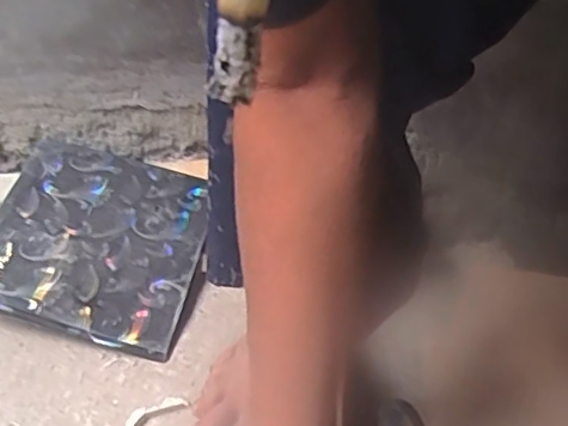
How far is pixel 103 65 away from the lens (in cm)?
72.8

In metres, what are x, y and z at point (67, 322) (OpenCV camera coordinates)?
(-0.194, 0.098, 0.610)

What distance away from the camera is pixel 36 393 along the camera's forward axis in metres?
0.587

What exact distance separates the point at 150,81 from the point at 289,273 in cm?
47.0

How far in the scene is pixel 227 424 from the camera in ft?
1.739

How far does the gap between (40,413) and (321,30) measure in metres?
0.411

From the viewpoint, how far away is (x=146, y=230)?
0.679 meters

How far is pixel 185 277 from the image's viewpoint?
65.4cm

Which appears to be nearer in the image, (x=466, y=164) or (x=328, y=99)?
(x=328, y=99)

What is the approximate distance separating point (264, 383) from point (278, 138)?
0.124 m

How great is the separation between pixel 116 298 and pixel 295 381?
0.339 meters

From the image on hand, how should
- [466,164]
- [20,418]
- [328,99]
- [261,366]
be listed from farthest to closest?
[466,164] → [20,418] → [328,99] → [261,366]

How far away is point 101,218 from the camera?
2.232 ft

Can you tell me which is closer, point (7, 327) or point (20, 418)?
point (20, 418)

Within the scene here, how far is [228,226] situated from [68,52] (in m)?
0.345

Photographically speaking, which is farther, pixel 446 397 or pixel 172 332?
pixel 446 397

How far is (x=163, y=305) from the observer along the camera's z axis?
0.634 m

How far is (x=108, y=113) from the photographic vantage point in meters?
0.770

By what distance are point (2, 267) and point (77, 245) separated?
0.230 ft

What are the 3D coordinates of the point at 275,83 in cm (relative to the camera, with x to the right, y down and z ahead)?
(-0.4, -6.7, 35.6)

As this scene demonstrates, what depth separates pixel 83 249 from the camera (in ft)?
2.142

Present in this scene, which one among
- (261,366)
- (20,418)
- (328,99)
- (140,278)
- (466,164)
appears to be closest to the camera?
(261,366)

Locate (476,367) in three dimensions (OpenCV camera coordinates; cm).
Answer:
(22.8, 18.3, 82.1)
